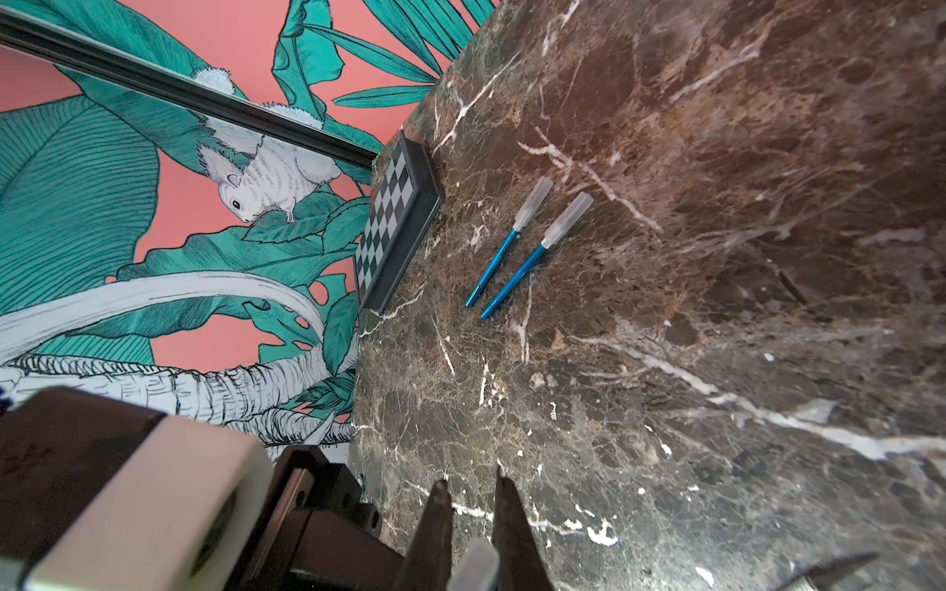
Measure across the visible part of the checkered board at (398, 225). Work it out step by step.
Physical span ≈ 26.2 cm
Edge pixels: (378, 313), (418, 143)
Span in pixels = sqrt((418 - 378)^2 + (313 - 143)^2) = 175 px
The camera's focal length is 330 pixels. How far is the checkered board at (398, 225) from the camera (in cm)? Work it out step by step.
Depth = focal length * physical span / span in pixels = 330 * 26.2 / 175 = 49.4 cm
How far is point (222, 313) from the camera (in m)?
0.59
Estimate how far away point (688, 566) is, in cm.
16.9
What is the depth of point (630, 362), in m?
0.20
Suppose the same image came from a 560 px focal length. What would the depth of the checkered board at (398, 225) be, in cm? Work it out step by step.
Depth = focal length * physical span / span in pixels = 560 * 26.2 / 175 = 83.8 cm
